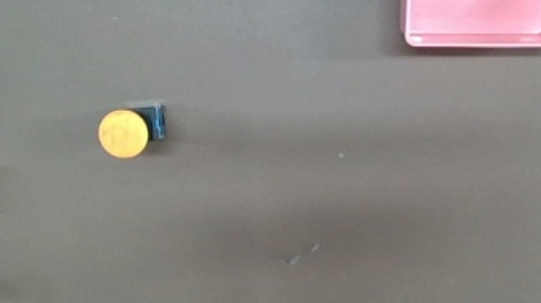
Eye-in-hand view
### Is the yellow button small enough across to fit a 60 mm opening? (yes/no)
yes

